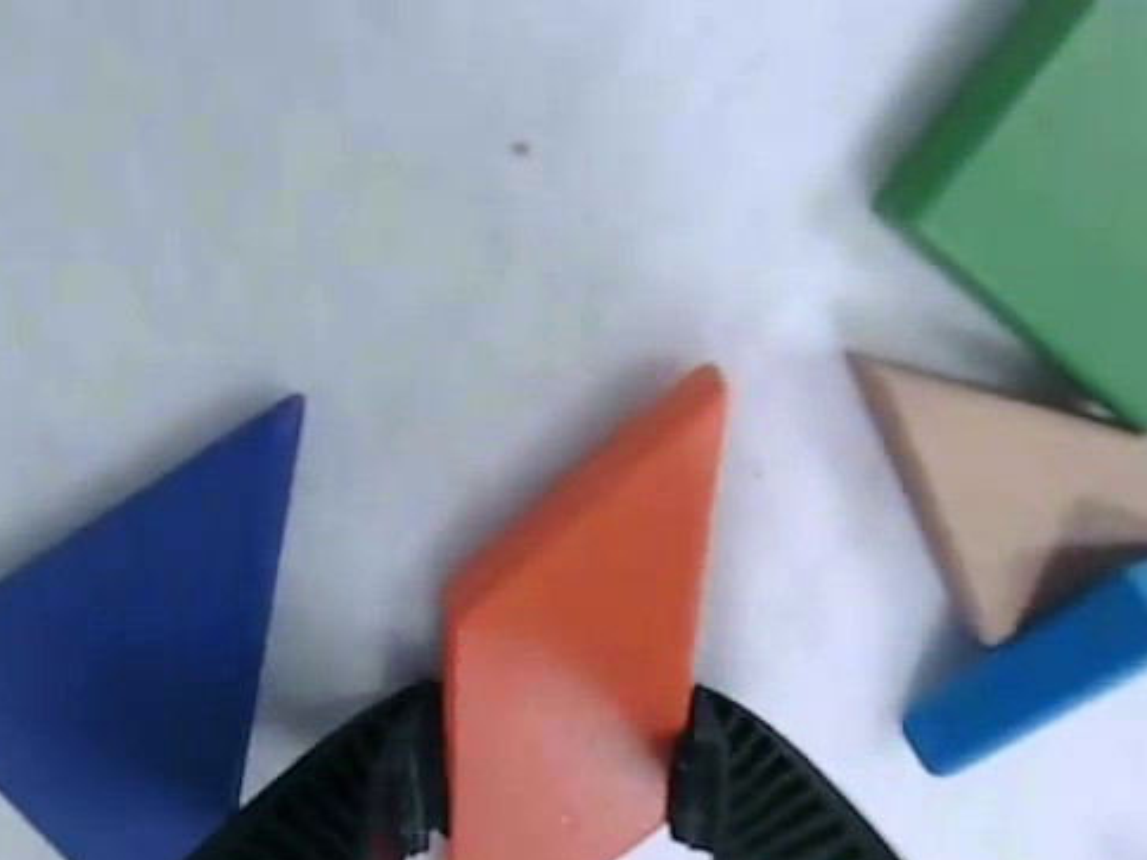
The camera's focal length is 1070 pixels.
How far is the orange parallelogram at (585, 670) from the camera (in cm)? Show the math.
Real span ≈ 3.0 cm
Edges: (441, 652), (690, 684)
Span in the image = sqrt((690 - 441)^2 + (684 - 652)^2) = 251 px
Distance from the camera = focal length * real span / span in the image = 1070 * 3.0 / 251 = 12.8 cm
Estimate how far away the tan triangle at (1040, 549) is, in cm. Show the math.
Real span ≈ 2.6 cm
Edges: (1021, 624), (1076, 415)
Span in the image = sqrt((1076 - 1021)^2 + (624 - 415)^2) = 216 px
Distance from the camera = focal length * real span / span in the image = 1070 * 2.6 / 216 = 12.9 cm
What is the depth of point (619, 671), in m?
0.129
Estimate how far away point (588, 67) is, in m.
0.104
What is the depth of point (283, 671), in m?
0.133
